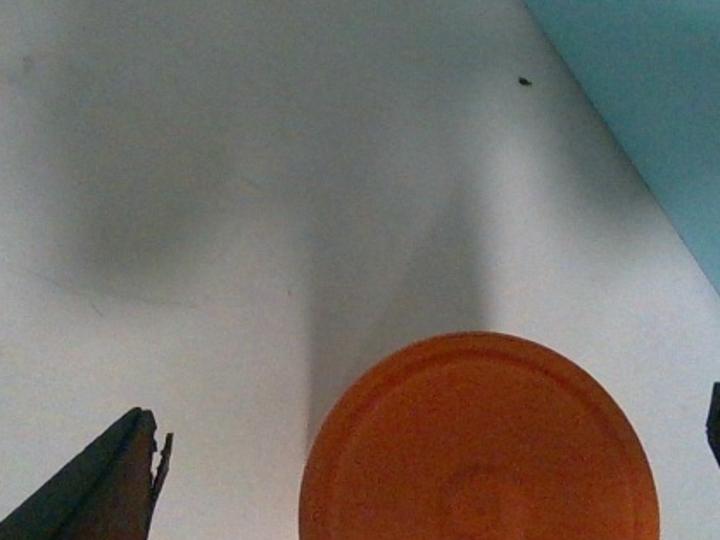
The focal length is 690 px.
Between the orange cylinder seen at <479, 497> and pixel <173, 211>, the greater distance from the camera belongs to pixel <173, 211>.
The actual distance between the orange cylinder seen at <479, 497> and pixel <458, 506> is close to 0.1 inches.
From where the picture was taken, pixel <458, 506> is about 3.3 inches away.
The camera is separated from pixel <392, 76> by 7.1 inches.
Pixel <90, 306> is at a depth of 6.3 inches.
